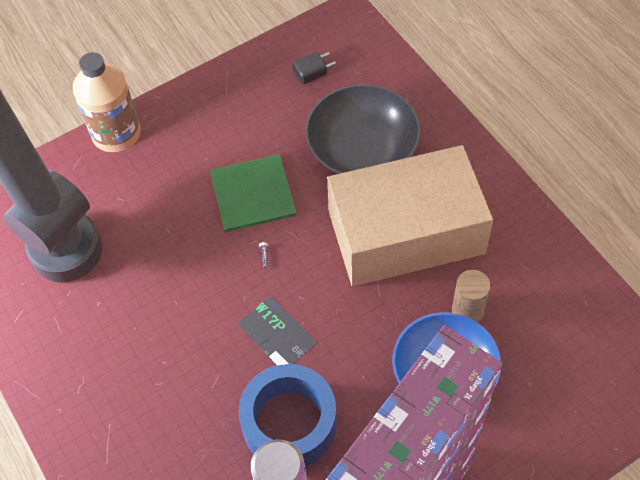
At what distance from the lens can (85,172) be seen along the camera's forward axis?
1.330m

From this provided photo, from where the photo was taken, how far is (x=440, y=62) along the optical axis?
218.4cm

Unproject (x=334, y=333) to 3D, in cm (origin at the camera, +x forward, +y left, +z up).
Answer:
(120.1, -1.7, -11.2)

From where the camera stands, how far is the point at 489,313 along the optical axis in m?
1.208

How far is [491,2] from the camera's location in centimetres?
226.6

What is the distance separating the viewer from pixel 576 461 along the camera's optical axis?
3.654ft

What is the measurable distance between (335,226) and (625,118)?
3.517ft

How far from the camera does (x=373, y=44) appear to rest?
1424 mm

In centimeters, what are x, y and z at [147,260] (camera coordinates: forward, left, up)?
(126.0, 21.7, -2.6)

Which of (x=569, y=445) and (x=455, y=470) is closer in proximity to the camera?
(x=455, y=470)

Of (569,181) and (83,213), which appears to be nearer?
(83,213)

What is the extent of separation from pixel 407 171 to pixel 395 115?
0.483 ft

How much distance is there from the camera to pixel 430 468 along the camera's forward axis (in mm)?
833

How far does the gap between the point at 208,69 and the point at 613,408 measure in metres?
0.709

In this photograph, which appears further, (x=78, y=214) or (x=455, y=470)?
(x=78, y=214)

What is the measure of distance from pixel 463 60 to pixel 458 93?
0.092 meters

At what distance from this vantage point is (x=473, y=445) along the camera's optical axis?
102.4 centimetres
